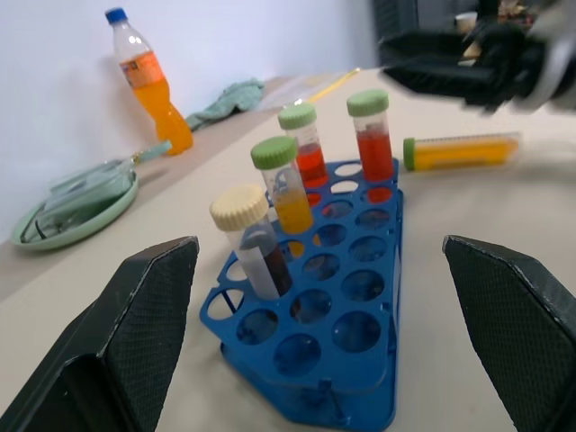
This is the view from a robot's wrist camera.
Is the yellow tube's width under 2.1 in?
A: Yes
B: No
A

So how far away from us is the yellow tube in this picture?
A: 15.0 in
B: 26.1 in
A

